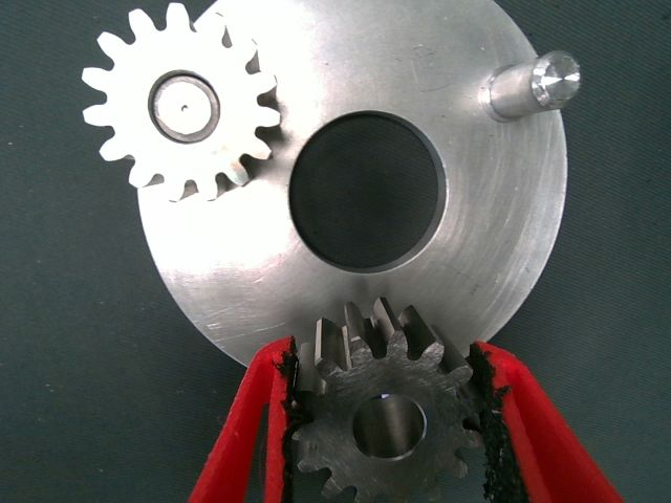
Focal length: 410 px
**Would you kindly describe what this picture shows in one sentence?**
Red gripper fingers hold a dark toothed metal part in front of a round silver plate with a central hole, which has another toothed part mounted on it, all over a dark surface.

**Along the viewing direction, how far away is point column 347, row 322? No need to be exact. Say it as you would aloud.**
ninety-five millimetres

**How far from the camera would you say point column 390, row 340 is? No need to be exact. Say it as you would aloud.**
eighty-four millimetres

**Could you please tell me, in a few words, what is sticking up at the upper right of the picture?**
A short metal pin

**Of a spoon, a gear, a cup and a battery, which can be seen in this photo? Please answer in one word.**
Gear

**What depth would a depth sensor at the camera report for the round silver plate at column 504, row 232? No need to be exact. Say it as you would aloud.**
one hundred forty millimetres

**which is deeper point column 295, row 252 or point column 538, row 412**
point column 295, row 252

